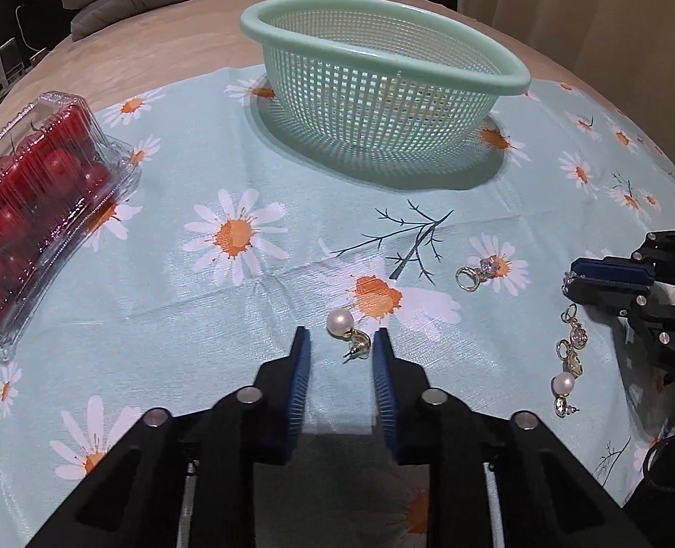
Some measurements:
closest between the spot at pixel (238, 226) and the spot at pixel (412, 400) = the spot at pixel (412, 400)
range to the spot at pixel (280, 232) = 15 centimeters
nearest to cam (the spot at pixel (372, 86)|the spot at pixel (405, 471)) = the spot at pixel (405, 471)
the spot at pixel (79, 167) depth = 13 centimeters
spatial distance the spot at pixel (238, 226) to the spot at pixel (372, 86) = 10 centimeters
